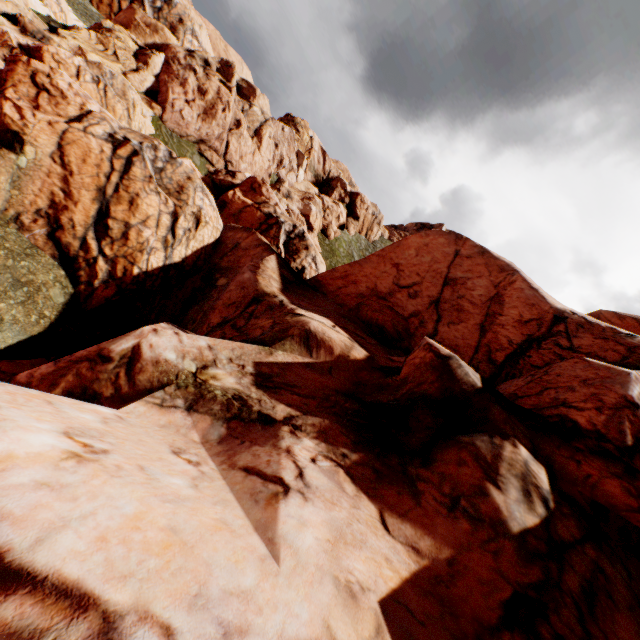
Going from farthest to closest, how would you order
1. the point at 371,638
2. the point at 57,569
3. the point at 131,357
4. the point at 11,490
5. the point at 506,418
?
the point at 506,418 → the point at 131,357 → the point at 371,638 → the point at 11,490 → the point at 57,569

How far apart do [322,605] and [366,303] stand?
20.2 metres

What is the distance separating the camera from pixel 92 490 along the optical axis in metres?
3.79

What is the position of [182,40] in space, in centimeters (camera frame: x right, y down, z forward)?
(-2997, -6092, 6975)

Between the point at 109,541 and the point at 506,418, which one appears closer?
the point at 109,541

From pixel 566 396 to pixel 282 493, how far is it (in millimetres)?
10538

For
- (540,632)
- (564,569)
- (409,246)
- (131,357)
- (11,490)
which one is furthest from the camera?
(409,246)

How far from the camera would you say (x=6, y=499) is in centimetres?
320

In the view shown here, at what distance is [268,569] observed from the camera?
4086 millimetres

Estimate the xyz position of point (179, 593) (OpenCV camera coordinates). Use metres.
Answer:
(-1.41, 2.75, 3.21)

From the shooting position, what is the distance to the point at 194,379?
30.0 ft

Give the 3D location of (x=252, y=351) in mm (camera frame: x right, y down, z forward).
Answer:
(-2393, 1117, 11344)

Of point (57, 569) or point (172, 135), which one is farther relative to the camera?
point (172, 135)

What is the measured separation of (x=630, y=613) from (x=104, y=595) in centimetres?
926

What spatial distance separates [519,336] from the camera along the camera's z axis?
17.2 metres

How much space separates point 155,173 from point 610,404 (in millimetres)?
22950

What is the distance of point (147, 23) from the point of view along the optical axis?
2755 cm

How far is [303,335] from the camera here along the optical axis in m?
12.6

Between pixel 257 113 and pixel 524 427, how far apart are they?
36932mm

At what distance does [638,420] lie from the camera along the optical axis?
9781 millimetres

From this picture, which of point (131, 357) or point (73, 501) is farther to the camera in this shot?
point (131, 357)

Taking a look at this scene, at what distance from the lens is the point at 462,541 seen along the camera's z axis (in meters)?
6.21

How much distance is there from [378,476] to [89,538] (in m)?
5.88
